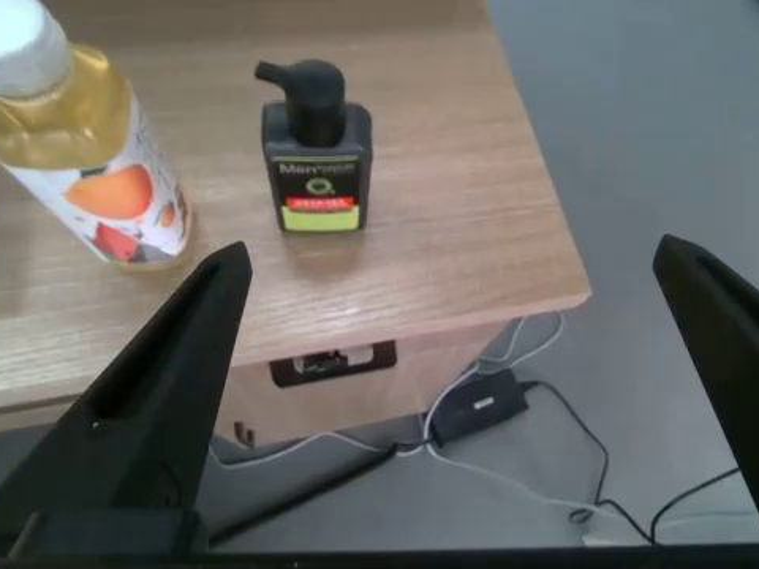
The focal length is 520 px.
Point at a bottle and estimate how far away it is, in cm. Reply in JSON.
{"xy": [60, 127], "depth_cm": 23.1}
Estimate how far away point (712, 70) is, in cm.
165.3
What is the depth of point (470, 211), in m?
0.446
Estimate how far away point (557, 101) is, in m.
1.492
